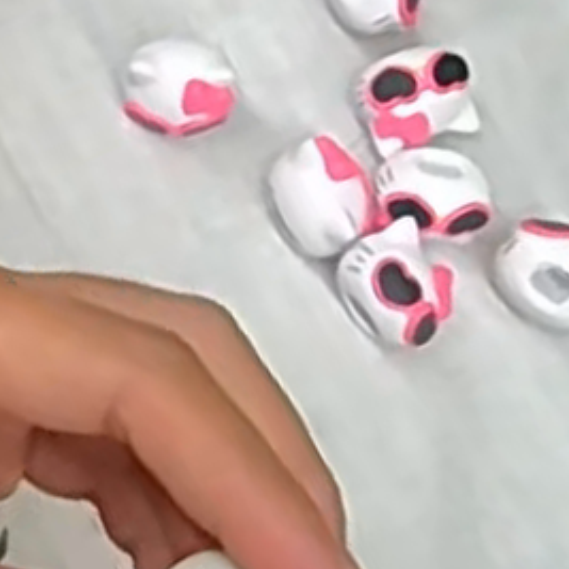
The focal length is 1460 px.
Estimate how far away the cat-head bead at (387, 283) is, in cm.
32.2
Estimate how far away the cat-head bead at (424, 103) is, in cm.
33.2
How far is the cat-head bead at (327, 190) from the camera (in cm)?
32.9
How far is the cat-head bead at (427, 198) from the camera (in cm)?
32.7
